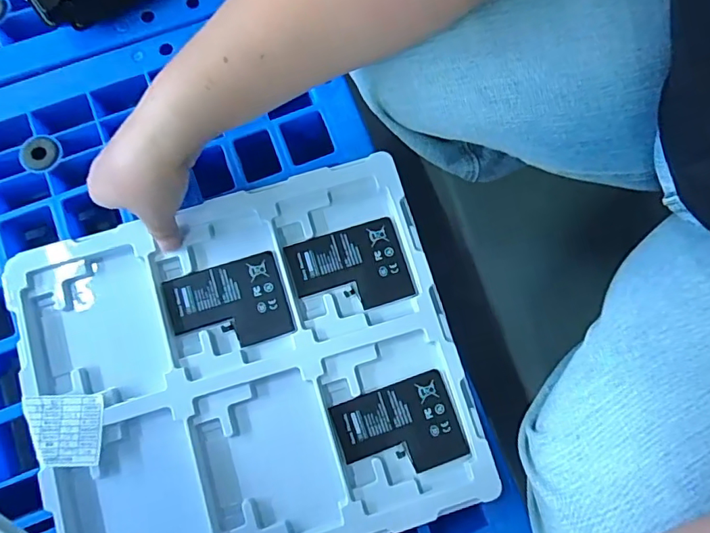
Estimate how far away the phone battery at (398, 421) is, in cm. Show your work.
Opposite edges: (342, 451), (454, 411)
Actual span ≈ 9.1 cm
Apparent span = √((454 − 342)² + (451 − 411)²) = 119 px
Focal length ≈ 500 px
Distance from the camera = focal length × actual span / apparent span = 500 × 9.1 / 119 = 38.2 cm
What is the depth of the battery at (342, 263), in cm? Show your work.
Opposite edges: (293, 287), (403, 254)
Actual span ≈ 9.2 cm
Apparent span = √((403 − 293)² + (287 − 254)²) = 115 px
Distance from the camera = focal length × actual span / apparent span = 500 × 9.2 / 115 = 40.0 cm
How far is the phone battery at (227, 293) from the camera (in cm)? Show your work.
Opposite edges: (170, 322), (284, 290)
Actual span ≈ 9.3 cm
Apparent span = √((284 − 170)² + (322 − 290)²) = 118 px
Distance from the camera = focal length × actual span / apparent span = 500 × 9.3 / 118 = 39.4 cm
